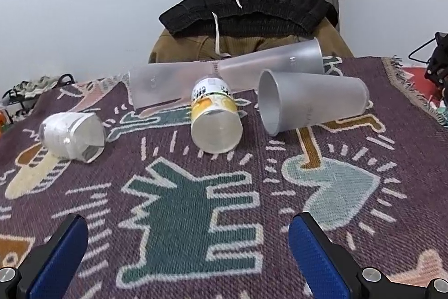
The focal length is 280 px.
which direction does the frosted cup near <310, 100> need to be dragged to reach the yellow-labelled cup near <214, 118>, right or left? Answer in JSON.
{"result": "left"}
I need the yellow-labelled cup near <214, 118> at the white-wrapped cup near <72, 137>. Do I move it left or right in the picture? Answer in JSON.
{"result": "left"}
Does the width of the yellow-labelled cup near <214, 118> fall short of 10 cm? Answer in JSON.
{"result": true}
